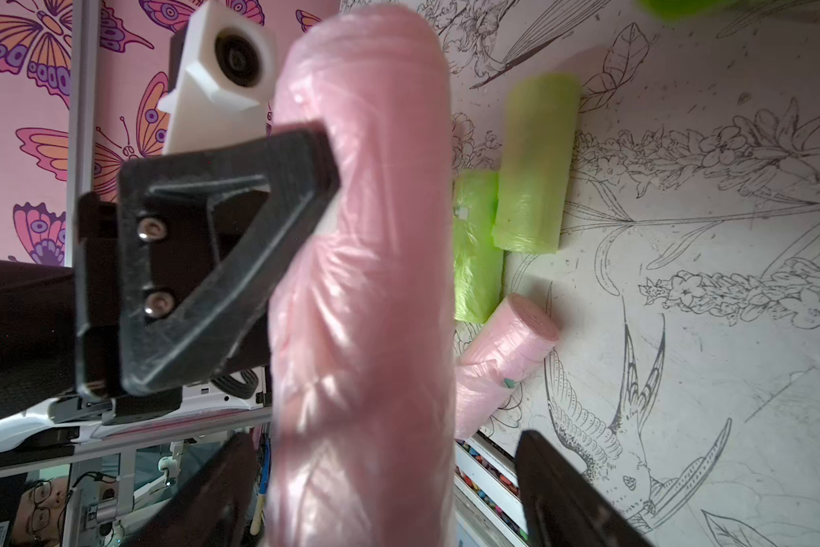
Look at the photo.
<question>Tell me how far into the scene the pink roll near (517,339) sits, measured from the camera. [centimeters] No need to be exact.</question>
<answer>The camera is 27 centimeters from the pink roll near (517,339).</answer>
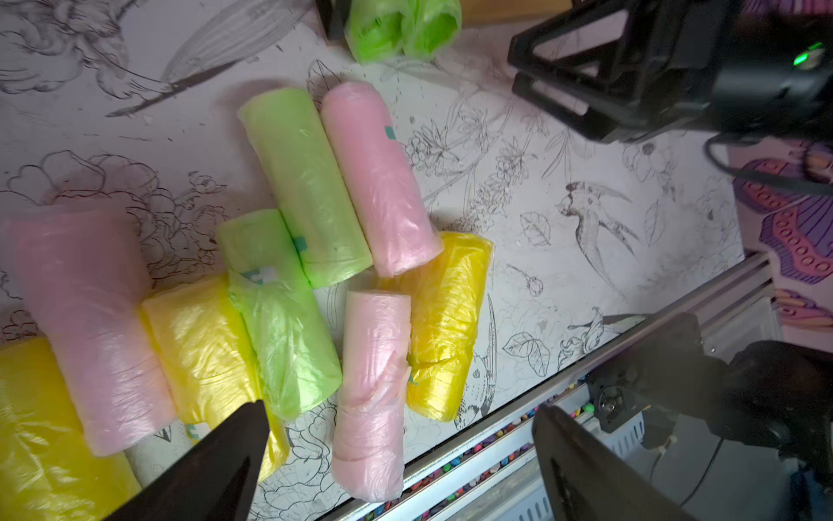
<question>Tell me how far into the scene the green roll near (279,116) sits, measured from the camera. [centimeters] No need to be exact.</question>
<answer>The camera is 20 centimeters from the green roll near (279,116).</answer>
